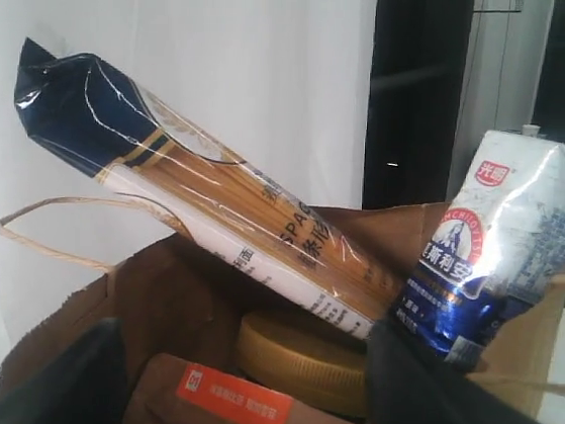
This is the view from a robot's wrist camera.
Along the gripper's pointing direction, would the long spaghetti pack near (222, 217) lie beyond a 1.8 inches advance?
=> yes
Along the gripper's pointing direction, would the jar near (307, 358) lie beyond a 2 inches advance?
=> yes
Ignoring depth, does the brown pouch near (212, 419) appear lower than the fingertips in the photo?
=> yes
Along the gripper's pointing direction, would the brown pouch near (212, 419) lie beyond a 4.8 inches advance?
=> no
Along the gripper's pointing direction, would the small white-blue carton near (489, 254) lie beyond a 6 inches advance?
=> no
